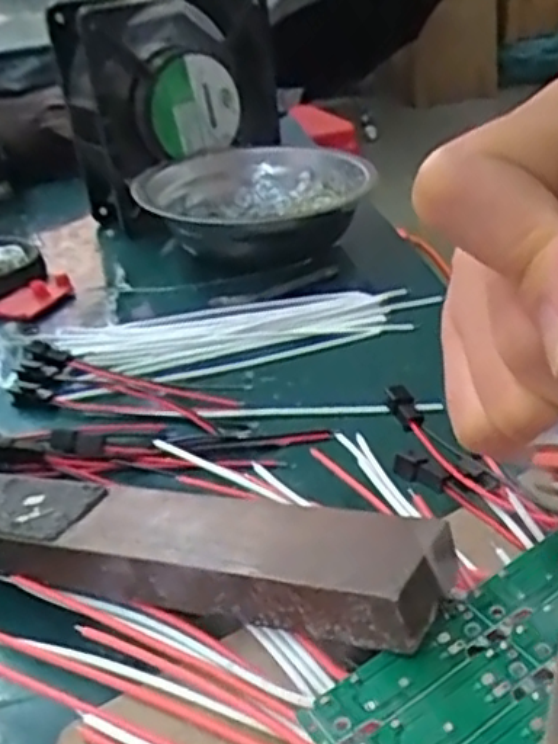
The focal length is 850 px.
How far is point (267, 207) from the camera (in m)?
0.462
